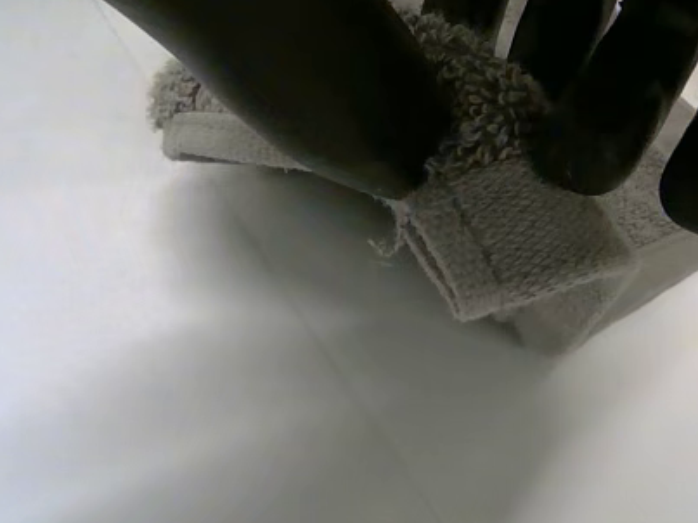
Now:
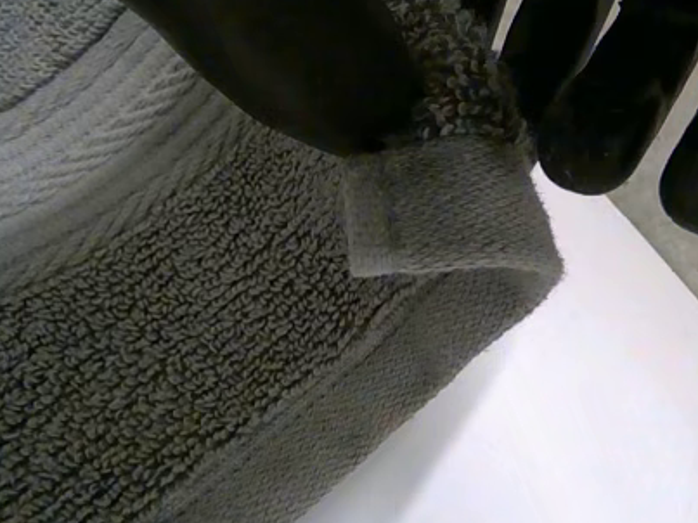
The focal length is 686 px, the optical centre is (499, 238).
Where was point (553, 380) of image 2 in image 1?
out of view
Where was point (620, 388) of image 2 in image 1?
out of view
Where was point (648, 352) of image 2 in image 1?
out of view
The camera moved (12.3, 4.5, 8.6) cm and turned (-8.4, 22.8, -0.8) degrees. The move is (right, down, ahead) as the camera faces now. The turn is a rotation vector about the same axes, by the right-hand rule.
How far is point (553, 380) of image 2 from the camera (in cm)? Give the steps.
Same point in image 1: out of view, so can't triangulate
Depth: about 31.8 cm
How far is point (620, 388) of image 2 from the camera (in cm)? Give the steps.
Same point in image 1: out of view, so can't triangulate
Depth: about 36.2 cm
